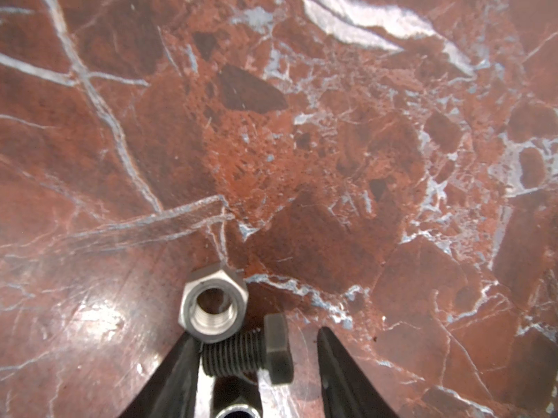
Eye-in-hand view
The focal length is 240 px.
Set the gripper width for the bigger silver nut seen at (211, 327): how wide is it? Tell me briefly.
Answer:
That'd be about 2.3 cm.
Depth estimate for the bigger silver nut seen at (211, 327), please. Tell me briefly.
Answer:
Around 9.0 cm.
please estimate depth for the black screw seen at (253, 350)
Tell me briefly.
Answer:
The black screw seen at (253, 350) sits about 8.7 cm away.
